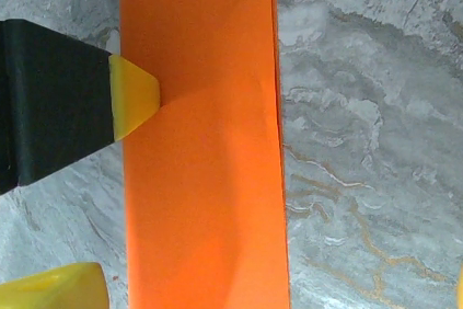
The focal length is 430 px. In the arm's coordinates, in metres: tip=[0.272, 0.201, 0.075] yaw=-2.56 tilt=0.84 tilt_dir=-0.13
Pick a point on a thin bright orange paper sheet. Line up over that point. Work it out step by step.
Thin bright orange paper sheet: pixel (205, 162)
Going straight down, the gripper lands at: (401, 234)
Offset right in the image ≈ -0.093 m
Offset up in the image ≈ 0.023 m
Image right, in the arm's axes = (cos(yaw), sin(yaw)) = (cos(-2.56), sin(-2.56)) = (-0.836, -0.549)
Image up, in the arm's axes = (-sin(yaw), cos(yaw)) = (0.549, -0.836)
Move = offset right × image right + offset up × image up = -0.093 × (-0.836, -0.549) + 0.023 × (0.549, -0.836) = (0.090, 0.032) m
Target = tip + move = (0.272, 0.201) + (0.090, 0.032) = (0.362, 0.233) m
Length of the move = √(0.090² + 0.032²) = 0.096 m
Lined up already (within 0.02 m)? 0.096 ≥ 0.02, so no
